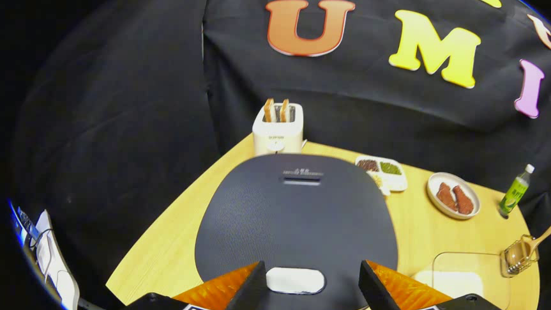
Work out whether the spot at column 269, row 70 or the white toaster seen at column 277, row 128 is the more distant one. the spot at column 269, row 70
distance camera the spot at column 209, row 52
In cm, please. 74.7 cm
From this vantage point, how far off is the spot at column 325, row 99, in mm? 698 mm
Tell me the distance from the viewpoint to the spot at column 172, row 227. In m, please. 0.390 m
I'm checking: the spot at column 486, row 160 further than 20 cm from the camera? yes
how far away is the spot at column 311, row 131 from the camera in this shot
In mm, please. 776 mm
